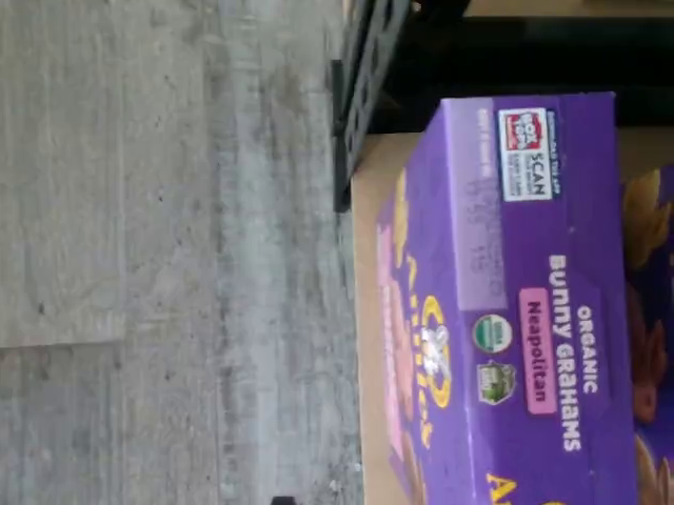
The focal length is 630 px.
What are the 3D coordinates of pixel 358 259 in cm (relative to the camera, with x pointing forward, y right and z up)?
(36.8, 0.7, 0.3)

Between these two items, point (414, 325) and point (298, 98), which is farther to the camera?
point (298, 98)

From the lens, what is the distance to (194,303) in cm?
42.5

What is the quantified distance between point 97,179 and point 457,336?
0.34m

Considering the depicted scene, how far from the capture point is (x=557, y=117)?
0.17 meters

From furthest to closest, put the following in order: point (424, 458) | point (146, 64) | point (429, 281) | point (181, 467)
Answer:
point (146, 64), point (181, 467), point (424, 458), point (429, 281)

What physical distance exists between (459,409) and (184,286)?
29.2 cm

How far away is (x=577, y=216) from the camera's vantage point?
16.7 centimetres

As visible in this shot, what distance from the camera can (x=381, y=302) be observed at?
0.33 meters

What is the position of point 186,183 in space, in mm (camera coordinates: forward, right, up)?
(435, -109, 55)

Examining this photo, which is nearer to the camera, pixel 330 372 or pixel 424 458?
pixel 424 458

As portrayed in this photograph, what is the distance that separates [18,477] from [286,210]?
0.788 feet

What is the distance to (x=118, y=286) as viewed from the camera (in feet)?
1.38

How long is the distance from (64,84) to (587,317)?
1.297ft

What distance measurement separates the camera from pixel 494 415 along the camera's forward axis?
0.16m

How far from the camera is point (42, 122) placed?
0.43 meters

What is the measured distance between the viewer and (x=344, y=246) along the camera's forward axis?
44.0cm

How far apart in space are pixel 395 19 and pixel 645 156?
0.24 m

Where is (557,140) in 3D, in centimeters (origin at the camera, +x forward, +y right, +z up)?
(16.9, 5.6, 3.3)

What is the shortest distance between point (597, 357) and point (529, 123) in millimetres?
63

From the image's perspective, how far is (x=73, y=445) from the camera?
1.332 feet

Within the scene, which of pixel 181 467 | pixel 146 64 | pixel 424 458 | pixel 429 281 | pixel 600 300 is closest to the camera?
pixel 600 300

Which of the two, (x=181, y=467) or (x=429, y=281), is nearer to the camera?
(x=429, y=281)
